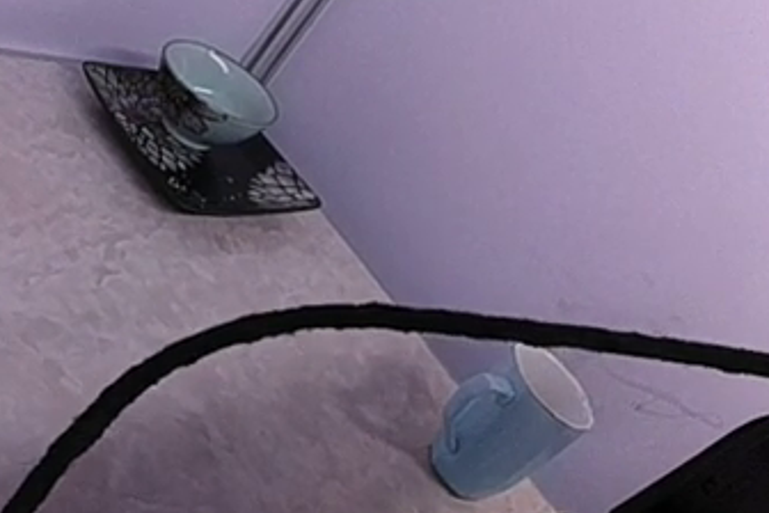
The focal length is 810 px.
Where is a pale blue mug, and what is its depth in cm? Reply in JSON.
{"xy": [511, 420], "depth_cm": 55.3}
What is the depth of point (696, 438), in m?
0.685
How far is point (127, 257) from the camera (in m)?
0.563
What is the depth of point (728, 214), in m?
0.650
